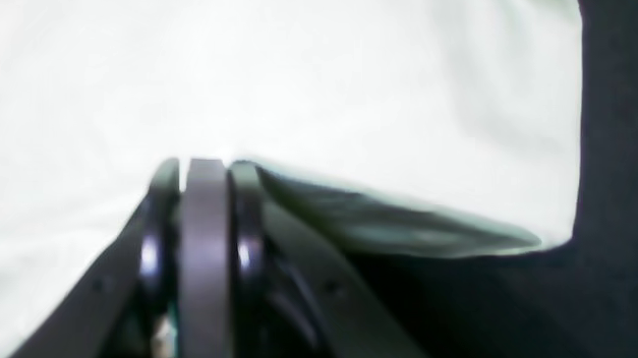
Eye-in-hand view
Using depth, how far is the spot at (160,86) from the spot at (573,294) in millimetres? Leave out the unit.
=> 182
The spot at (626,151) — depth in millimetres? Leave out the unit.
=> 193
Estimate depth: the spot at (426,223). In millimetres, please. Leave out the unit.
=> 210
Could you figure out which of the spot at (48,94) and the spot at (631,9) is farther away?
=> spot at (48,94)
